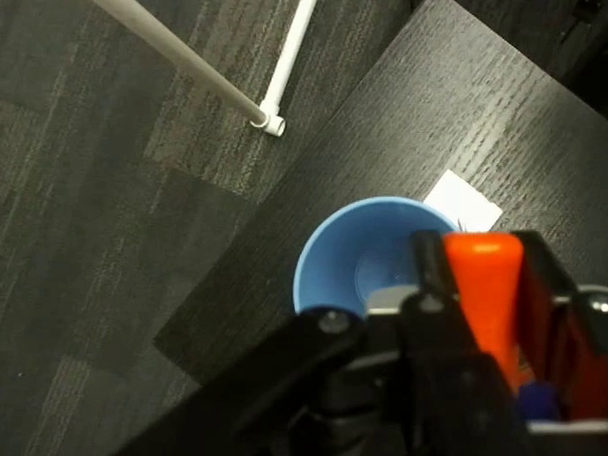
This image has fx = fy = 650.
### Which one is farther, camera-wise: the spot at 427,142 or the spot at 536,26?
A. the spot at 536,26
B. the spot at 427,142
A.

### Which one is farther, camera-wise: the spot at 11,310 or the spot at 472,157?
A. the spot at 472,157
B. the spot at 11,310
B.

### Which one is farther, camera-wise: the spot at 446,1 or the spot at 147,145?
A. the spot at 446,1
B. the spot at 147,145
B.

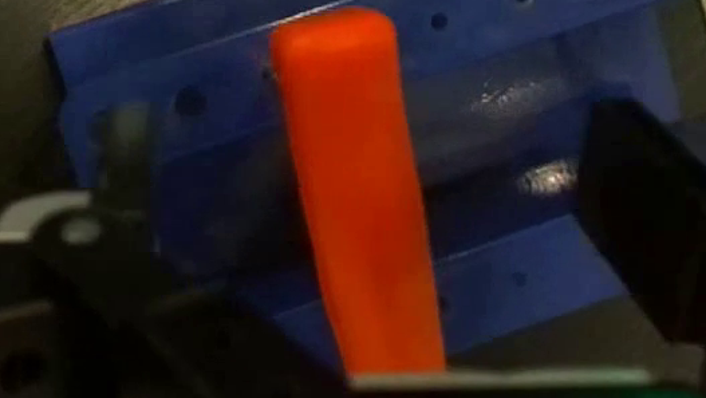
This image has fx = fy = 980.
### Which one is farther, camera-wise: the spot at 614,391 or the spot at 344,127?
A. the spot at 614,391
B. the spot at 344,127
B.

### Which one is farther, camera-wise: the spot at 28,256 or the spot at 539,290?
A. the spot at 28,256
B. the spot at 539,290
B.

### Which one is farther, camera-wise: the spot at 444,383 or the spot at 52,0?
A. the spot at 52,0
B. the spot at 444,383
A.

